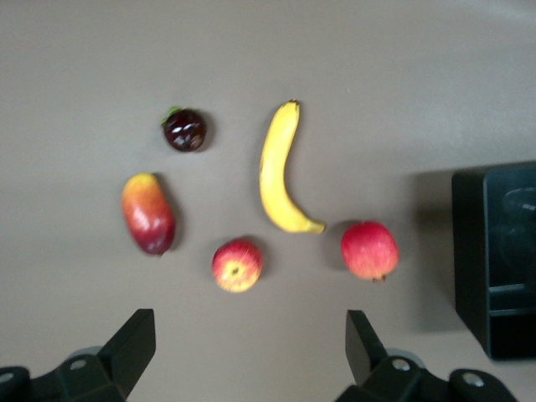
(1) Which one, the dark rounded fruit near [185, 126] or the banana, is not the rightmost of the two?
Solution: The dark rounded fruit
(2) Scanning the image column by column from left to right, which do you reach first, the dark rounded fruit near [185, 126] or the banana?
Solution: The dark rounded fruit
